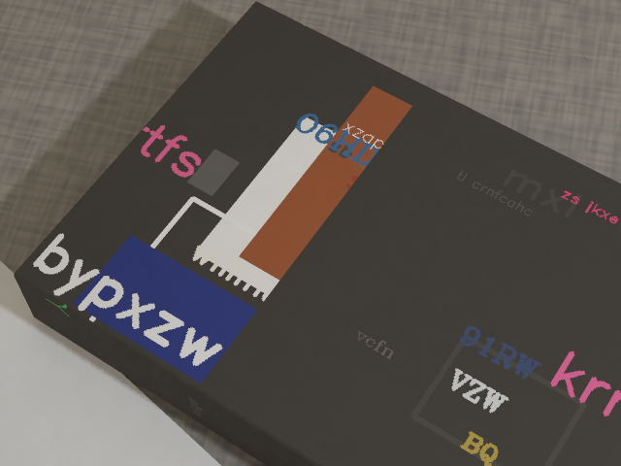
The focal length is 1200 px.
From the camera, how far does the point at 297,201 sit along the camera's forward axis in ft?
1.400

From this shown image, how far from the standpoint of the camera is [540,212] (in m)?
0.422

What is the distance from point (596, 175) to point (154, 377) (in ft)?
0.562

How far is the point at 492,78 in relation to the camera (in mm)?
496

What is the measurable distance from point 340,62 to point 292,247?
3.26 inches

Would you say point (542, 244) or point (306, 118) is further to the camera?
point (306, 118)

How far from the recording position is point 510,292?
40.6 centimetres

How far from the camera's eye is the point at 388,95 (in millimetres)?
450

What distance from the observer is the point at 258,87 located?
0.453 meters

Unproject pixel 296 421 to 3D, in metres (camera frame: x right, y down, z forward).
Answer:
(-0.004, 0.060, 0.384)

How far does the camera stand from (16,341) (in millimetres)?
438

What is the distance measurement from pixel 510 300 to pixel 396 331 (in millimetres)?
41

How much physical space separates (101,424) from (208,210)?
8.4 centimetres

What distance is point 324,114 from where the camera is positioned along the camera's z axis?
1.463ft

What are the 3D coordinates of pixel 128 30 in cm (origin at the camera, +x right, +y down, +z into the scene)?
(-7.8, -8.6, 51.3)

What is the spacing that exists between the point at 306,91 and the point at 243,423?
0.433 feet

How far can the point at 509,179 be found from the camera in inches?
16.92

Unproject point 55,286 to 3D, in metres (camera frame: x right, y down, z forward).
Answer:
(-0.087, 0.018, 0.411)

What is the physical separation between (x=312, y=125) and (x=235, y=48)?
48 mm
